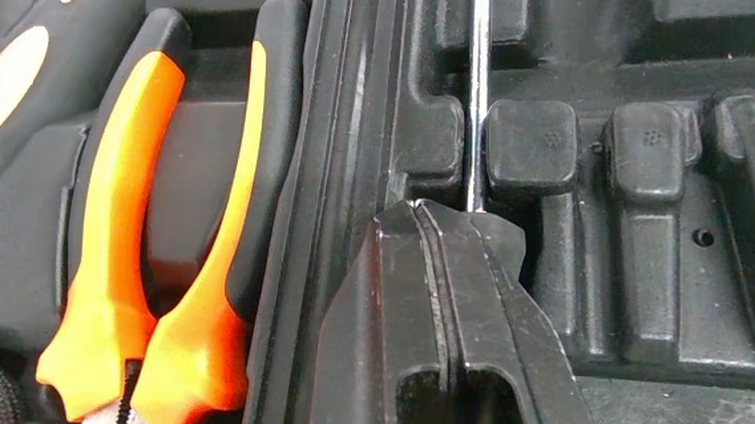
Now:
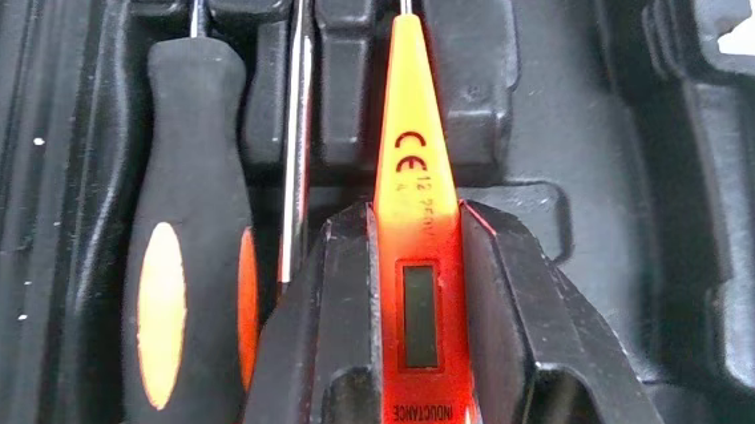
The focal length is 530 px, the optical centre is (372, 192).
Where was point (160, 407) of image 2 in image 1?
out of view
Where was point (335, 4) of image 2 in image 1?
[639, 176]
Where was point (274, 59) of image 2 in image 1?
[563, 236]
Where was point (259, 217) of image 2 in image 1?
hidden
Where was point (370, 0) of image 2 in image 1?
[681, 169]
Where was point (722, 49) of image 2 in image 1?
out of view
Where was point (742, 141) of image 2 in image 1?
out of view
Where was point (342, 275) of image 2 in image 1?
on the gripper
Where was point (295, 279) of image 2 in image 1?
on the gripper
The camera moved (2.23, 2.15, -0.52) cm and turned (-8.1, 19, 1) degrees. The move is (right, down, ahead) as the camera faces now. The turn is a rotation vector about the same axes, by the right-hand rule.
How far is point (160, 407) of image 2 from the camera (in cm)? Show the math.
In image 1: out of view, so can't triangulate
Depth ≈ 8.8 cm
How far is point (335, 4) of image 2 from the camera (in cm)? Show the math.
In image 1: (639, 176)
Lens distortion: small
Without the rotation = (639, 176) rotated by (8.1, -19, -1) degrees = (445, 102)
Parallax in x = 445 − 335 = 110 px
Pixels from centre = 445 − 372 = 73 px
Depth = (focal length × move right − pixels from centre × move ahead) ÷ parallax = (530 × 2.23 − 73 × (-0.52)) ÷ 110 = (1181.9 − (-37.96)) ÷ 110 = 1219.86 ÷ 110 = 11.1 cm
